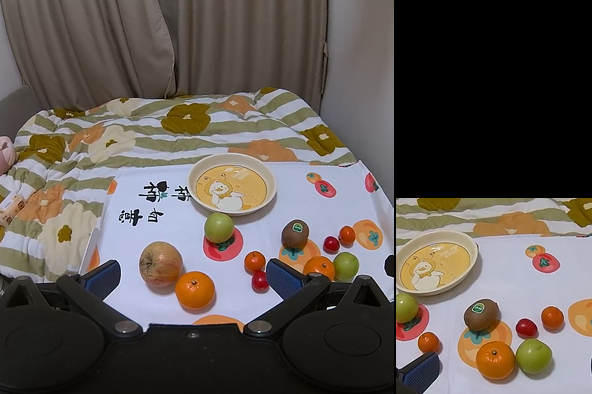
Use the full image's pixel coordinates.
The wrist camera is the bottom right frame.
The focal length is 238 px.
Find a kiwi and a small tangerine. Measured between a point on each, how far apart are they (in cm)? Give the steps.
Kiwi: pixel (482, 314), depth ≈ 38.9 cm
Small tangerine: pixel (552, 318), depth ≈ 39.1 cm
Difference across the image ≈ 11.7 cm
Depth difference = 39.1 - 38.9 = 0.2 cm
Straight-line distance = √(difference across the image² + depth difference²) = √(11.7² + 0.2²) = 11.7 cm
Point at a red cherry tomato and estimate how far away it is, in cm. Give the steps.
Pixel: (526, 327)
Edge pixels: (515, 328), (537, 328)
Size in pixels = 537 - 515 = 22 px
True size ≈ 3.7 cm
Distance from the camera = focal length · true size / size in pixels = 238 · 3.7 / 22 = 40.0 cm
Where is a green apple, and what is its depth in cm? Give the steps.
Pixel: (533, 355)
Edge pixels: (519, 345), (546, 367)
Size in pixels = √((546 - 519)² + (367 - 345)²) = 35 px
True size ≈ 5.2 cm
Distance from the camera = focal length · true size / size in pixels = 238 · 5.2 / 35 = 35.4 cm
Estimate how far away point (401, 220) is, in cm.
95.5
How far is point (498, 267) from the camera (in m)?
0.510
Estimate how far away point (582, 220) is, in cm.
92.3
